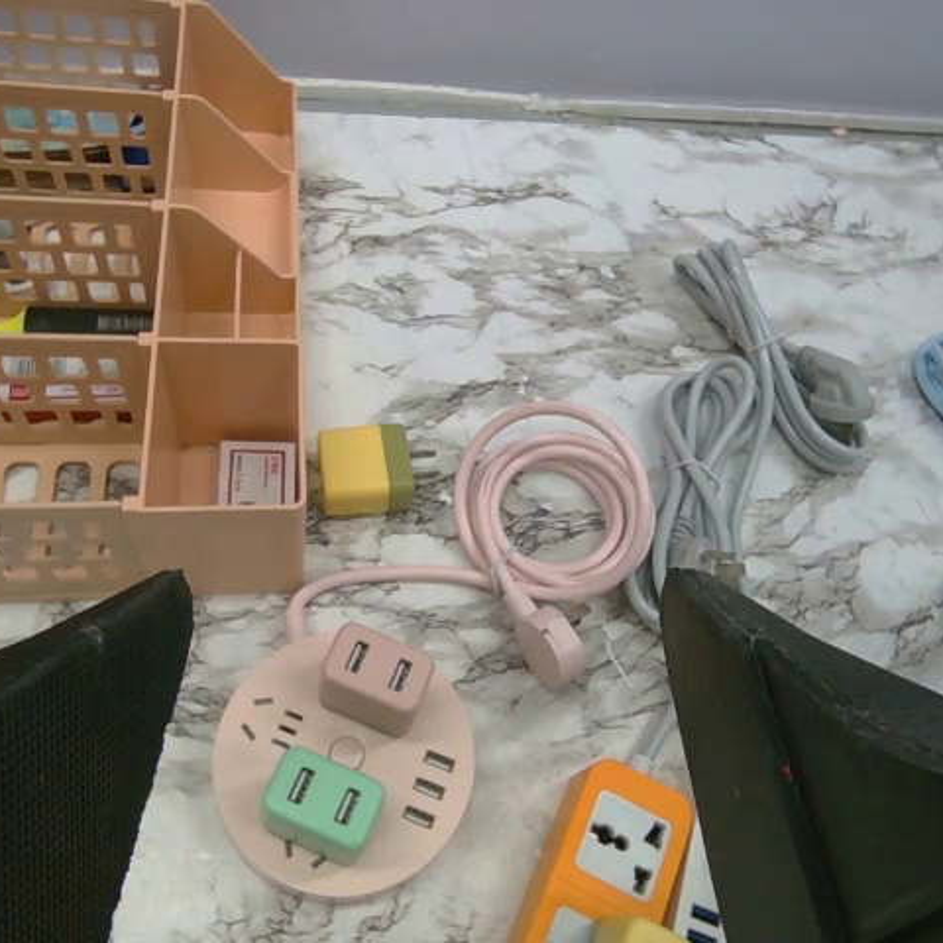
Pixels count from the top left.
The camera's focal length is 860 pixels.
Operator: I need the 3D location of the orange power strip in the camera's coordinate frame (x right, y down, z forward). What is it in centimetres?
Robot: (5.7, 15.9, 34.4)
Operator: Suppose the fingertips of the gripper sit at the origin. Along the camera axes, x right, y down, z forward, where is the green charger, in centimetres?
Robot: (-4.4, 9.3, 14.9)
